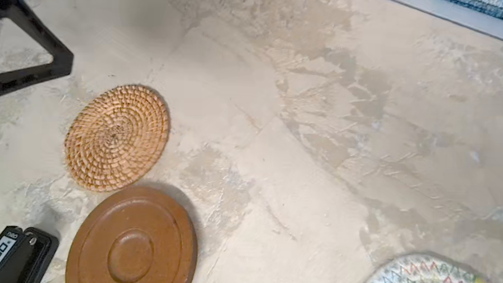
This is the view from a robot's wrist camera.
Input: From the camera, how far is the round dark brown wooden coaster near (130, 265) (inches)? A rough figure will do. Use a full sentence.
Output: Seen from the camera, the round dark brown wooden coaster near (130, 265) lies at a depth of 12 inches.
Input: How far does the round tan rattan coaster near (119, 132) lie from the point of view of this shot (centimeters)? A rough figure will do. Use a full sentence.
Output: The round tan rattan coaster near (119, 132) has a depth from the camera of 37 centimeters.
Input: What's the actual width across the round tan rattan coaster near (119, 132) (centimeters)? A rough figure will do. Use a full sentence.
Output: Width-wise, the round tan rattan coaster near (119, 132) comes in at 11 centimeters.
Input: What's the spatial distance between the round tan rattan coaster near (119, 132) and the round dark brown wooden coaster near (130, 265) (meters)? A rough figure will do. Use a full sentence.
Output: The vector from the round tan rattan coaster near (119, 132) to the round dark brown wooden coaster near (130, 265) has a length of 0.12 meters.
